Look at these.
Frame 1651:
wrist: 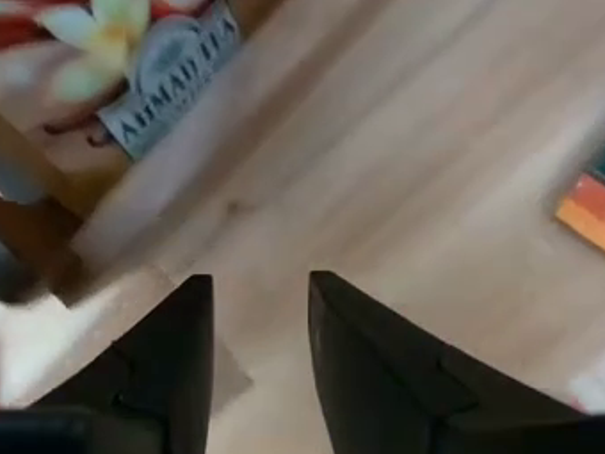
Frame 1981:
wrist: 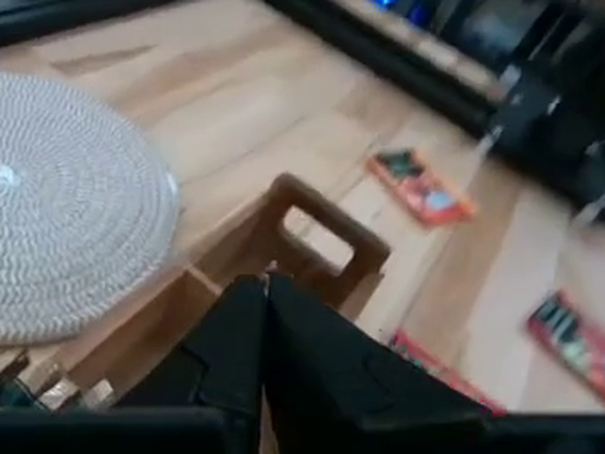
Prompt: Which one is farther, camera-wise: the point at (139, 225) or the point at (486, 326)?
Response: point at (486, 326)

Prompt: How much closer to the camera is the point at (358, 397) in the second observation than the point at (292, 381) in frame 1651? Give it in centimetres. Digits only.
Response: 7

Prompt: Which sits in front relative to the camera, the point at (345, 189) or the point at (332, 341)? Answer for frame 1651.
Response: point at (332, 341)

